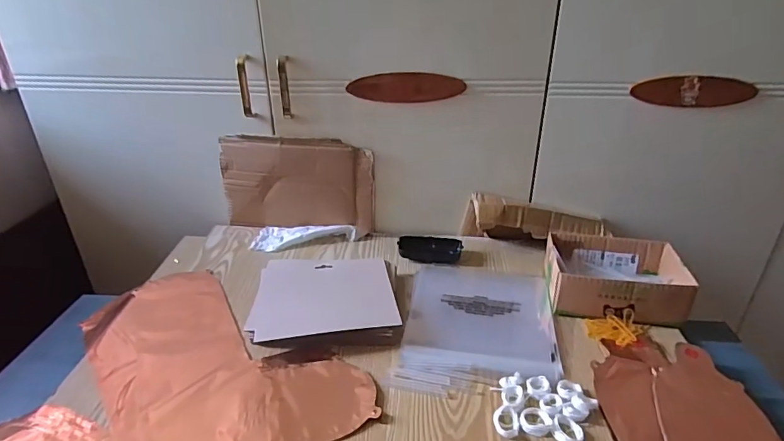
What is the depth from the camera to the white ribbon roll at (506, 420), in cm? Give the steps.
Edges: (506, 405), (506, 438)
Real size parallel to the image plane ≈ 3.7 cm
Size in pixels = 438 − 405 = 33 px
Focal length ≈ 470 px
Distance = focal length × real size / size in pixels = 470 × 3.7 / 33 = 52.7 cm
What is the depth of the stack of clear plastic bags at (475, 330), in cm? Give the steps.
Edges: (389, 370), (563, 370)
Real size parallel to the image plane ≈ 24.8 cm
Size in pixels = 563 − 389 = 174 px
Distance = focal length × real size / size in pixels = 470 × 24.8 / 174 = 67.0 cm
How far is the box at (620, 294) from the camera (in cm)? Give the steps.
Edges: (545, 270), (698, 287)
Real size parallel to the image plane ≈ 23.0 cm
Size in pixels = √((698 − 545)² + (287 − 270)²) = 154 px
Distance = focal length × real size / size in pixels = 470 × 23.0 / 154 = 70.2 cm
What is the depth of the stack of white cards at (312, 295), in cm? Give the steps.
Edges: (243, 328), (399, 309)
Real size parallel to the image plane ≈ 22.4 cm
Size in pixels = √((399 − 243)² + (328 − 309)²) = 157 px
Distance = focal length × real size / size in pixels = 470 × 22.4 / 157 = 67.1 cm
